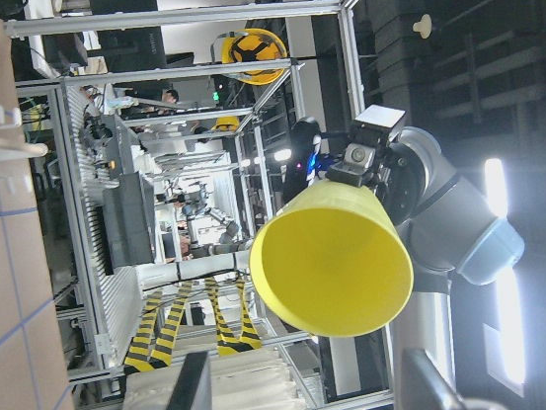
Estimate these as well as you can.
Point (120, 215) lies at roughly 1.974 m from the camera.
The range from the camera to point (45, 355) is 1.109 m.
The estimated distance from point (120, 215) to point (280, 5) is 1.157 m.
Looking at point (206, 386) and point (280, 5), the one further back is point (280, 5).
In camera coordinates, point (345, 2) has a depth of 1.256 m.
